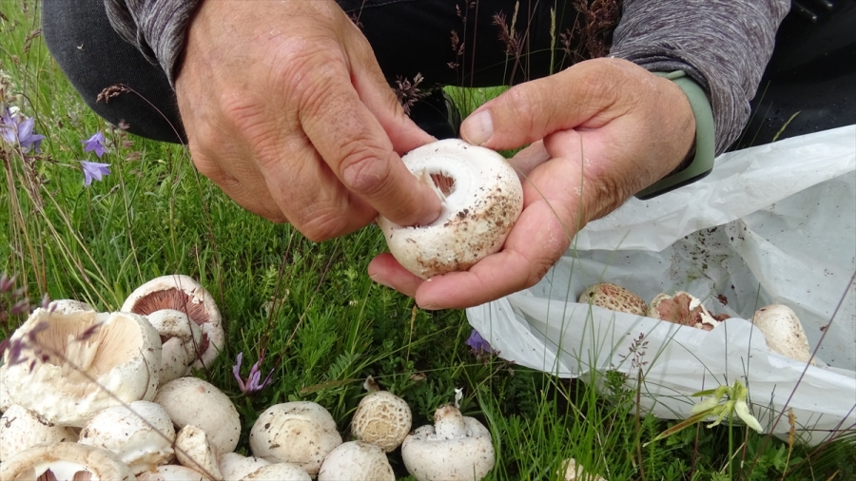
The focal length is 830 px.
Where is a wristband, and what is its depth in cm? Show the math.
Location: (701, 141)
Edge pixels: (680, 186), (697, 84)
Span in pixels = sqrt((697 - 680)**2 + (186 - 84)**2) = 103 px
True span ~ 4.7 cm
Depth = focal length * true span / span in pixels = 830 * 4.7 / 103 = 37.9 cm
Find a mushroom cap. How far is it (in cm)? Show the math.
Location: (461, 209)
Edge pixels: (416, 274), (494, 152)
Span in pixels = sqrt((494 - 416)**2 + (274 - 152)**2) = 145 px
True span ~ 5.9 cm
Depth = focal length * true span / span in pixels = 830 * 5.9 / 145 = 33.8 cm
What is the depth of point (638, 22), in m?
0.406
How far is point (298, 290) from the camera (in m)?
0.432
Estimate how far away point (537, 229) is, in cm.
34.1
